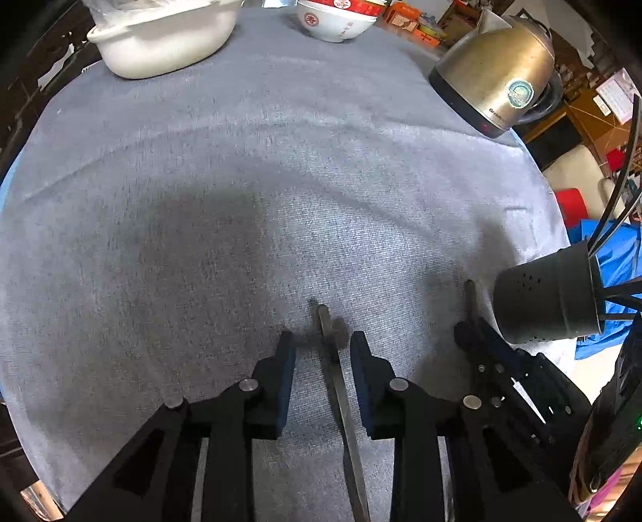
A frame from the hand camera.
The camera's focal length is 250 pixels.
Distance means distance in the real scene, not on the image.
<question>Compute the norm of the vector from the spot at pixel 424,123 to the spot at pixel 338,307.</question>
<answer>The real-world distance between the spot at pixel 424,123 and the spot at pixel 338,307 is approximately 8.8 inches.</answer>
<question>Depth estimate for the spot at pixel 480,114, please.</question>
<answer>The range from the camera to the spot at pixel 480,114 is 9.2 inches.</answer>
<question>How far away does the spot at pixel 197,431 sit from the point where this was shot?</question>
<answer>The camera is separated from the spot at pixel 197,431 by 2.4 inches.</answer>
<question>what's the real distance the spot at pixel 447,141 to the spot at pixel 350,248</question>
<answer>The 3D distance between the spot at pixel 447,141 and the spot at pixel 350,248 comes to 7.7 inches.</answer>
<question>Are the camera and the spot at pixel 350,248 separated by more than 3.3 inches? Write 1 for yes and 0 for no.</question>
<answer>1</answer>
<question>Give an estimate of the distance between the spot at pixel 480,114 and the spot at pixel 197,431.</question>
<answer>The real-world distance between the spot at pixel 480,114 and the spot at pixel 197,431 is approximately 16.5 inches.</answer>
